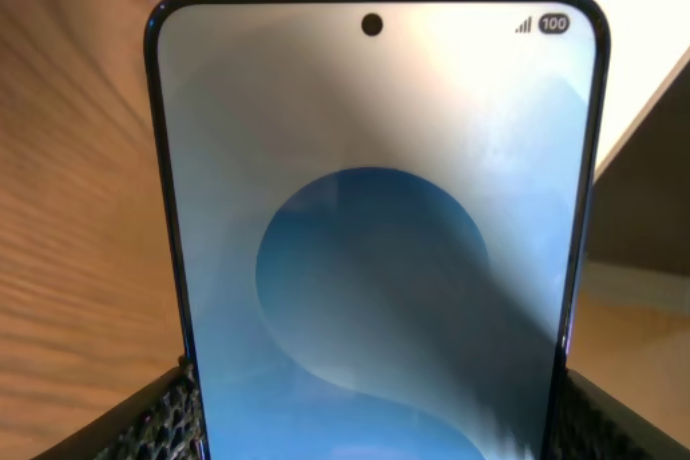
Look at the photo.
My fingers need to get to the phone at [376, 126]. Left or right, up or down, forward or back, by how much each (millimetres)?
1 right, then 57 up, then 4 forward
